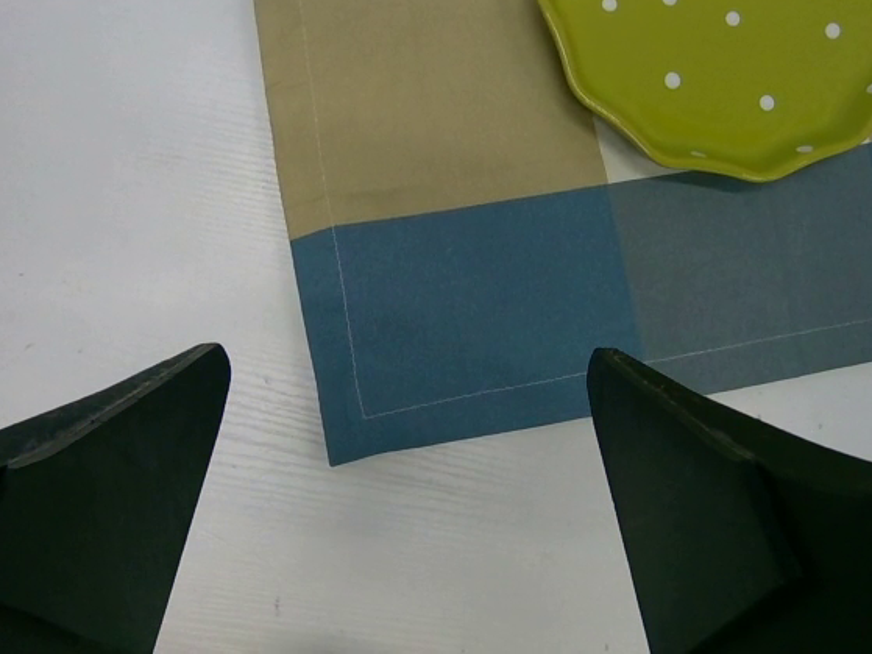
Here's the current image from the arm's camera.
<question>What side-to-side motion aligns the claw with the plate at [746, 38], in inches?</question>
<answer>right 6.2in</answer>
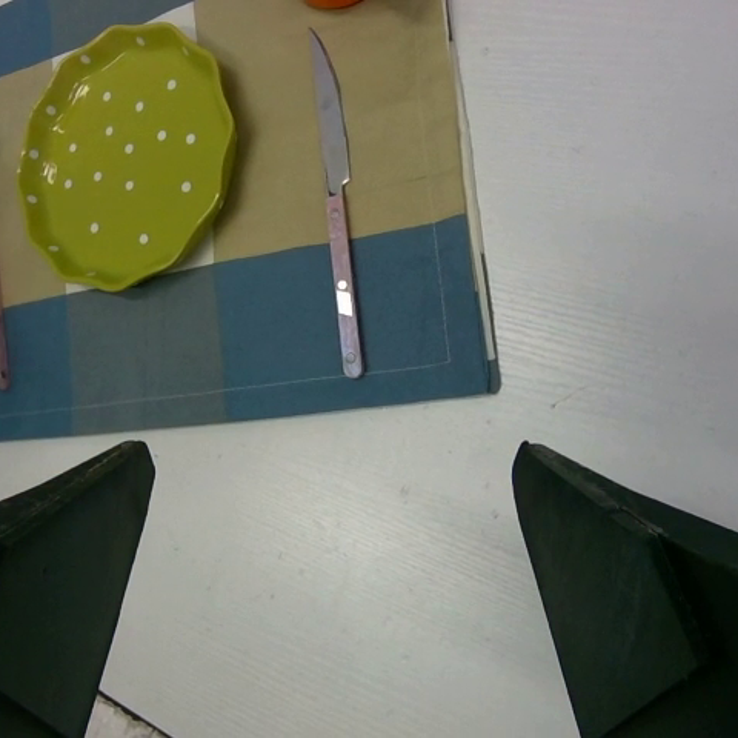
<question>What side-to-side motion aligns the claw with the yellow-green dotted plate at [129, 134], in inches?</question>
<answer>left 5.9in</answer>
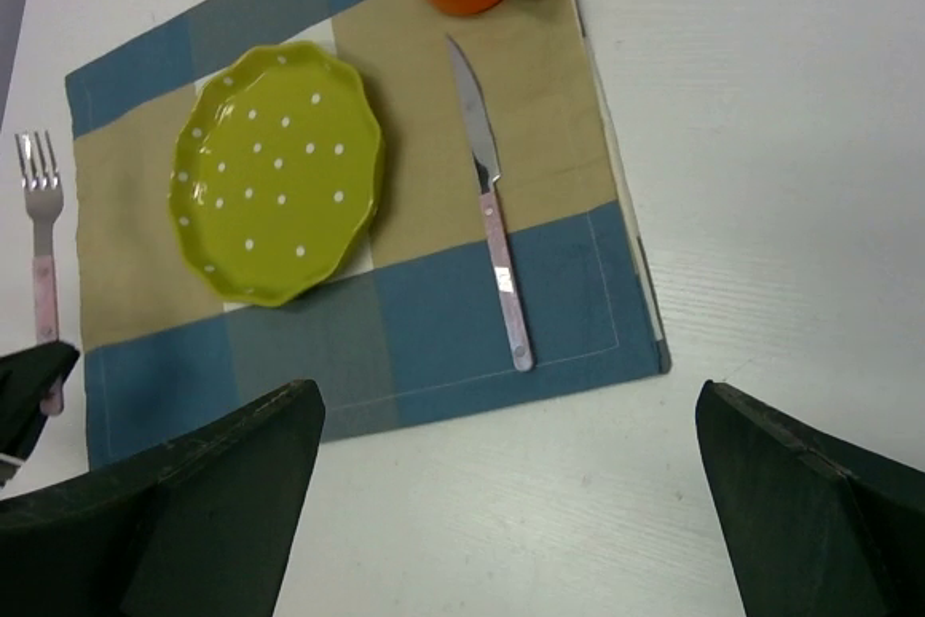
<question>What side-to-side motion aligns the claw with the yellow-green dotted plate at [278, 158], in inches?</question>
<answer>left 6.7in</answer>
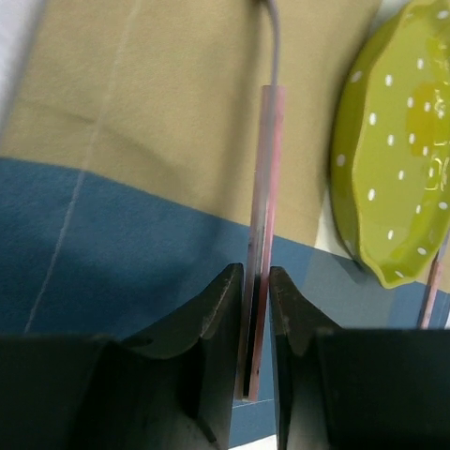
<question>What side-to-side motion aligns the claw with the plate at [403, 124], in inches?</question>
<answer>right 3.8in</answer>
